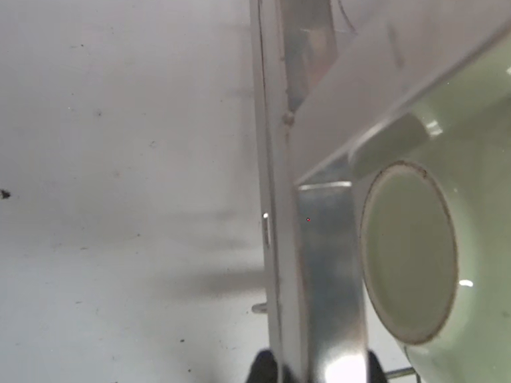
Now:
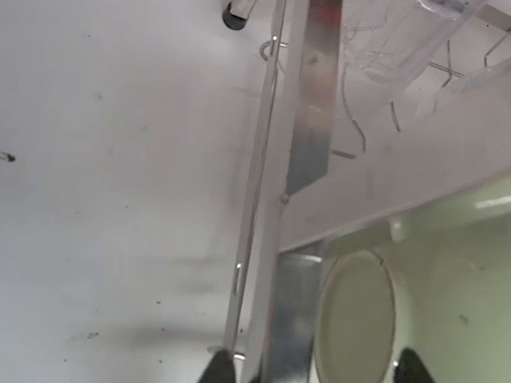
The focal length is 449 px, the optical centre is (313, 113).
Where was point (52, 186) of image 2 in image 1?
[53, 220]
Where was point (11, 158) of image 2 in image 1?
[5, 194]
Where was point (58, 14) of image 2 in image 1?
[45, 25]
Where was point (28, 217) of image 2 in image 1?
[30, 259]
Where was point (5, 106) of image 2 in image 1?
out of view
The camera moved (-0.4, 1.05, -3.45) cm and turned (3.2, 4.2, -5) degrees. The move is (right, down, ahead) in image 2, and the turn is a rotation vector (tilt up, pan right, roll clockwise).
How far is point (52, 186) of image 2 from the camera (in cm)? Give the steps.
Match in image 1: (53, 220)
Lens distortion: small, but non-square pixels can throw off triangulation
Depth by eye ≈ 21.8 cm
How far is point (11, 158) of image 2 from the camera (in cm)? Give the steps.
Match in image 1: (5, 194)
Lens distortion: small, but non-square pixels can throw off triangulation
Depth by eye ≈ 21.4 cm
